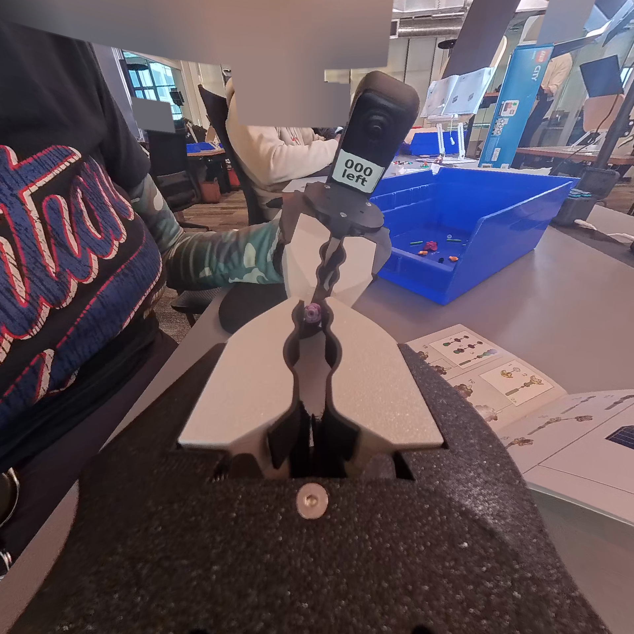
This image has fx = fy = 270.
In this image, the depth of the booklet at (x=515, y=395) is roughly 199 mm.
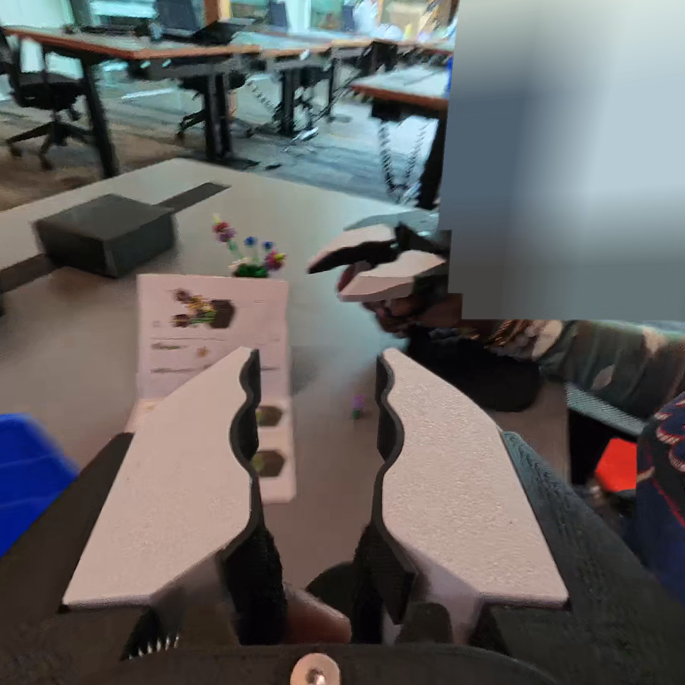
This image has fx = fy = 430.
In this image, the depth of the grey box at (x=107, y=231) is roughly 482 mm.
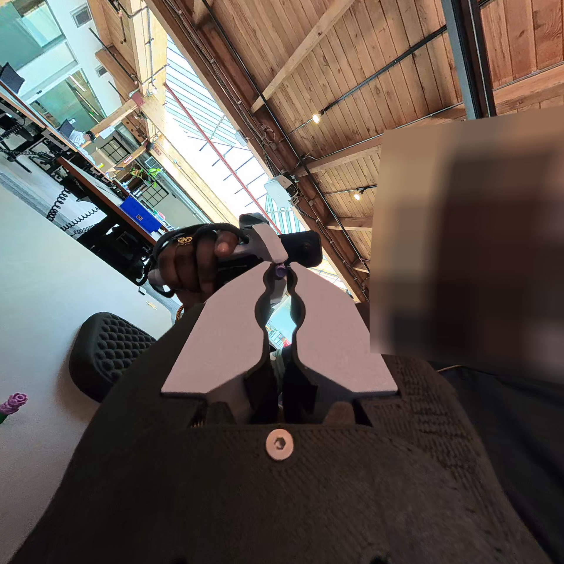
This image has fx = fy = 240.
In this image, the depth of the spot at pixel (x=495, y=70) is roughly 1765 mm.
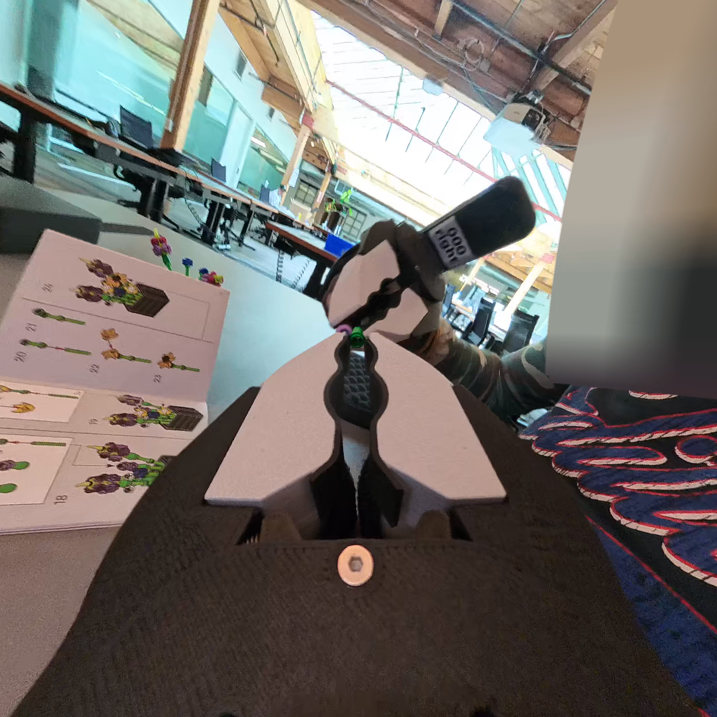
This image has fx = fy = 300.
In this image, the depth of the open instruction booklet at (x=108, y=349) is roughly 208 mm.
